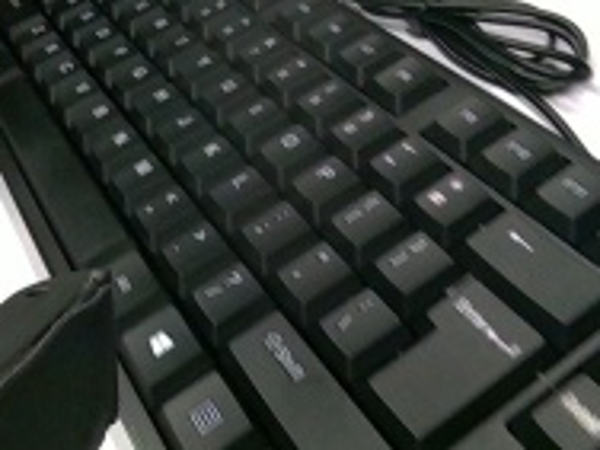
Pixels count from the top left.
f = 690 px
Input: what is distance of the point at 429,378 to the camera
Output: The distance from the camera to the point at 429,378 is 13.8 centimeters.
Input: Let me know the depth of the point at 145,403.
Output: The point at 145,403 appears at a camera distance of 15.8 centimeters.
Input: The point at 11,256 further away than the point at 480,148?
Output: Yes
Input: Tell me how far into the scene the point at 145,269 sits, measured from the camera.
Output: The range from the camera to the point at 145,269 is 17.9 centimeters.
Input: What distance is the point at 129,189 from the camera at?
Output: The scene depth at the point at 129,189 is 20.2 centimeters.
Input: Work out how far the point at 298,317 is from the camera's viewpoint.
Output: The depth of the point at 298,317 is 16.1 centimeters.
